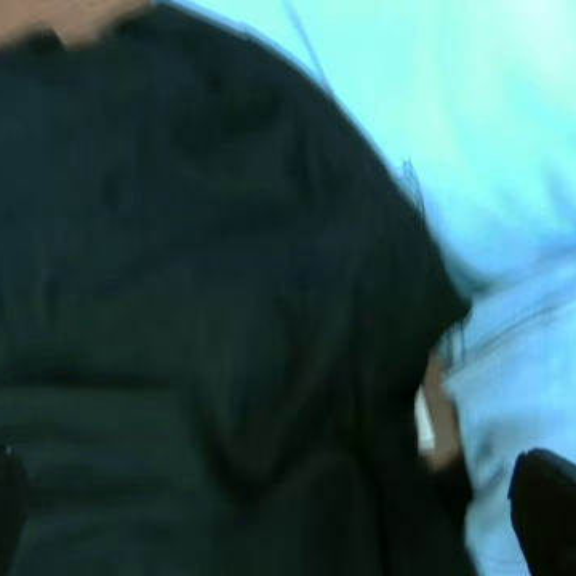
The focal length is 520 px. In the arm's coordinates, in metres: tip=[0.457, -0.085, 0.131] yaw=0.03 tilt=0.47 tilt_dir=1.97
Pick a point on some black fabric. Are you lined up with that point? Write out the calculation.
Black fabric: pixel (103, 266)
Going straight down, the gripper lands at: (324, 368)
Gap right in the picture ≈ -0.109 m
Gap up in the picture ≈ 0.045 m
Picture right, in the arm's axes = (cos(yaw), sin(yaw)) = (cos(0.03), sin(0.03)) = (1.000, 0.030)
Picture up, in the arm's axes = (-sin(yaw), cos(yaw)) = (-0.030, 1.000)
Move = gap right × picture right + gap up × picture up = -0.109 × (1.000, 0.030) + 0.045 × (-0.030, 1.000) = (-0.110, 0.042) m
New position = tip + move = (0.457, -0.085) + (-0.110, 0.042) = (0.347, -0.043) m
Distance to move = √((-0.110)² + 0.042²) = 0.118 m
Lined up (within 0.02 m)? 0.118 ≥ 0.02, so no
